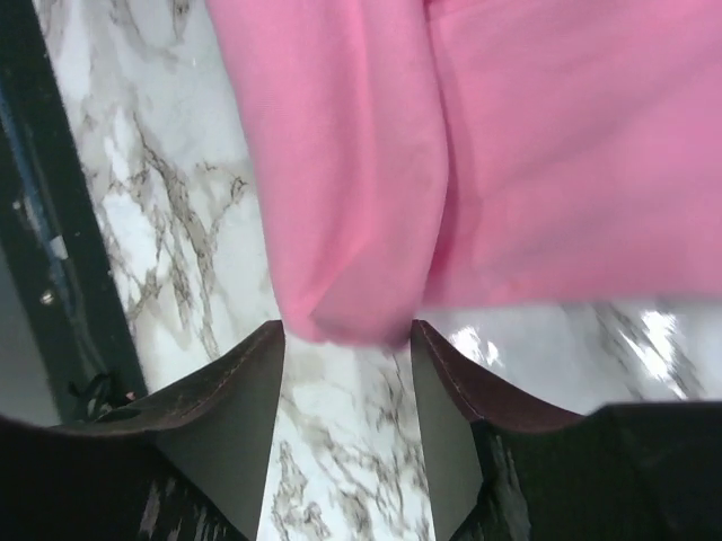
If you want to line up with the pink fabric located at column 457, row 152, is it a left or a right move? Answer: Right
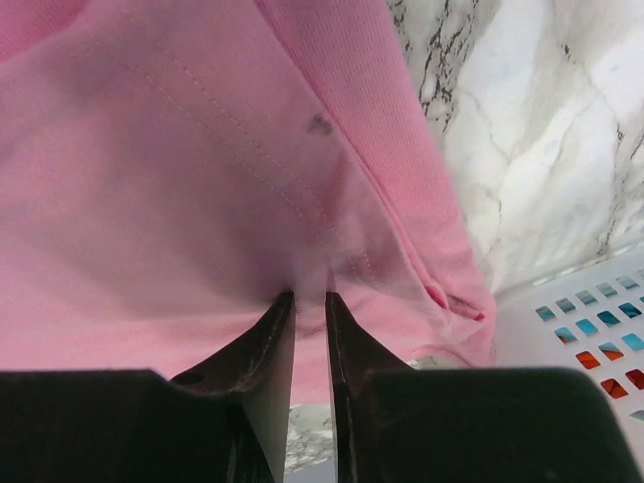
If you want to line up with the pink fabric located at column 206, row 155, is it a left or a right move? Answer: Left
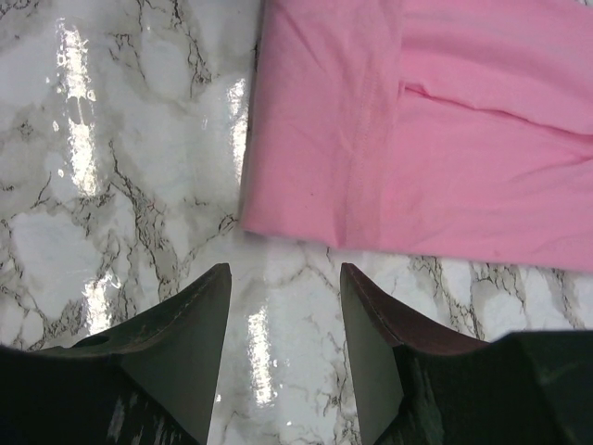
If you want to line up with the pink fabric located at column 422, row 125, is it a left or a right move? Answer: Right
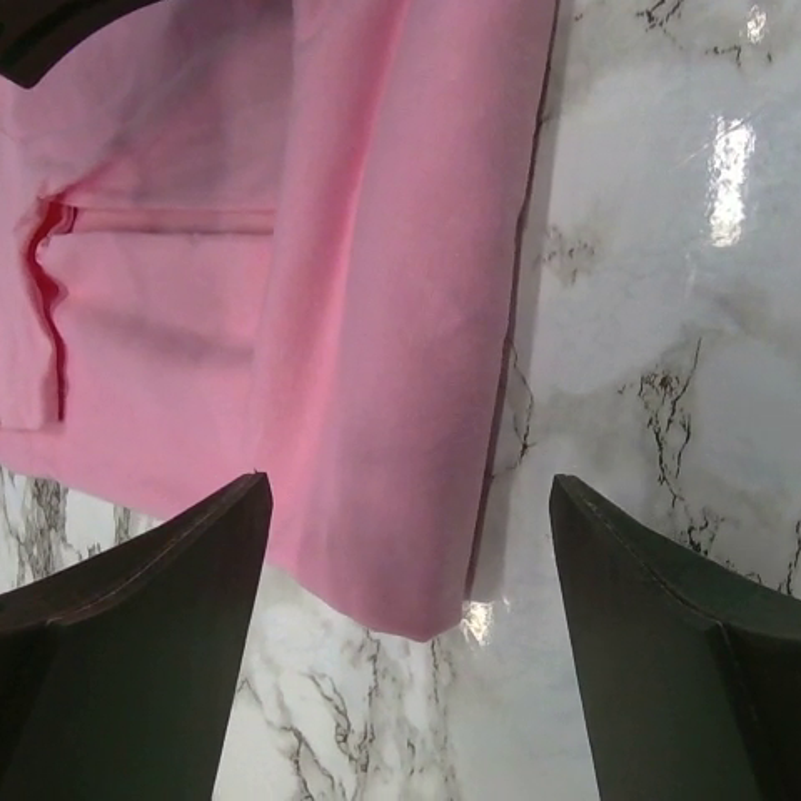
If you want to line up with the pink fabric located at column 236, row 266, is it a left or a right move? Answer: Left
